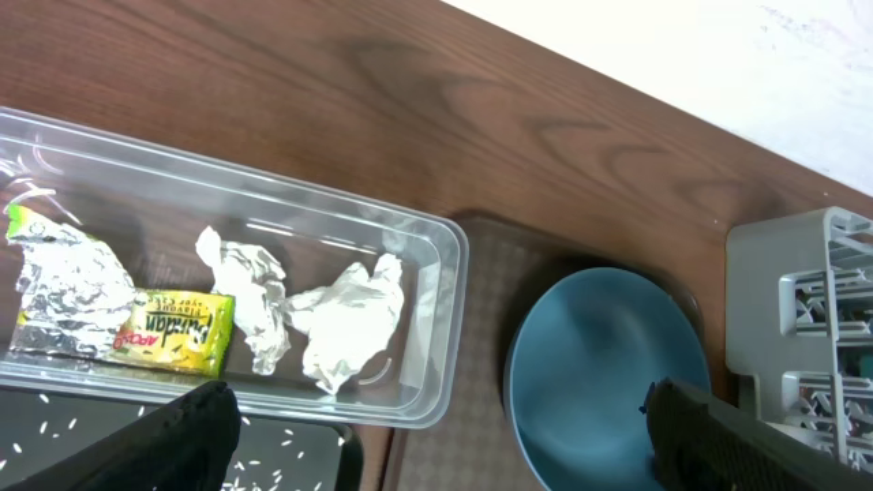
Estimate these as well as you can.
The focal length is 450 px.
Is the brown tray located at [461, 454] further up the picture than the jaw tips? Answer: no
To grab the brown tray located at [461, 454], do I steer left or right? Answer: right
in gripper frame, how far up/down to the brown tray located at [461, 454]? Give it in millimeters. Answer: 240mm down
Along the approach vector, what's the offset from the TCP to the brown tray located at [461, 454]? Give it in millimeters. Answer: 179mm
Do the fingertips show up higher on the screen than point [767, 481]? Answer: yes
